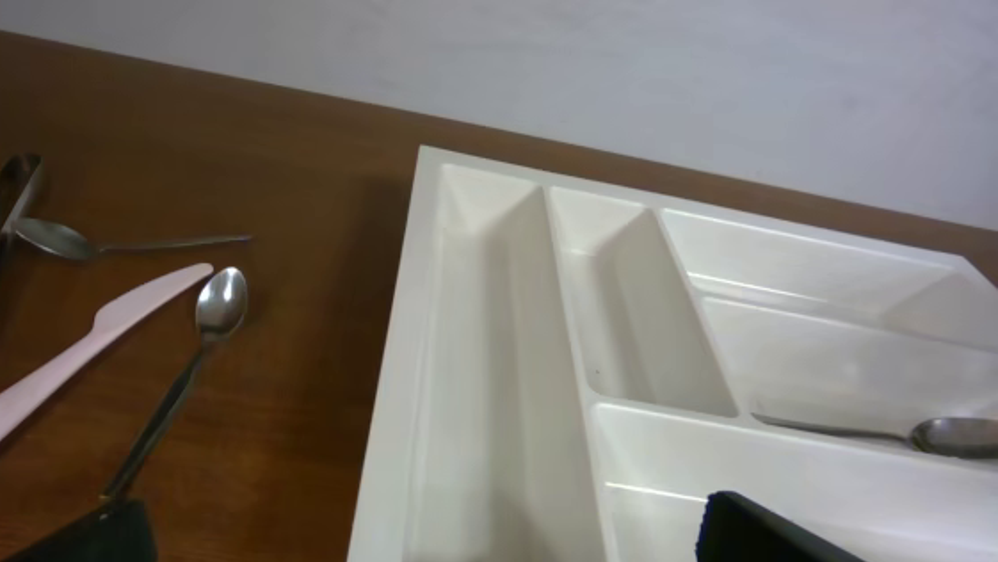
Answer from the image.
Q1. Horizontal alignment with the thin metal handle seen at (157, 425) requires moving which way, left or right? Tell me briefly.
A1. Left, I think.

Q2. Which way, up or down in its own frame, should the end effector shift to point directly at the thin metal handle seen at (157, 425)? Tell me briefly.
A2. Shift down.

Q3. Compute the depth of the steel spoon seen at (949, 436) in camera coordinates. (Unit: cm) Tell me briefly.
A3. Approximately 34.4 centimeters.

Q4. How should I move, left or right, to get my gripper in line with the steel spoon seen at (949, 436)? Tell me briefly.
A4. Right.

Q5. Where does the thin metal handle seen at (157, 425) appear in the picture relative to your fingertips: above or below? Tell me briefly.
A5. The thin metal handle seen at (157, 425) appears above the fingertips in the picture.

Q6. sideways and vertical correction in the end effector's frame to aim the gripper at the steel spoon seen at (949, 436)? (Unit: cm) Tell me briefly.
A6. Shift 31.2 centimeters right and 14.2 centimeters down.

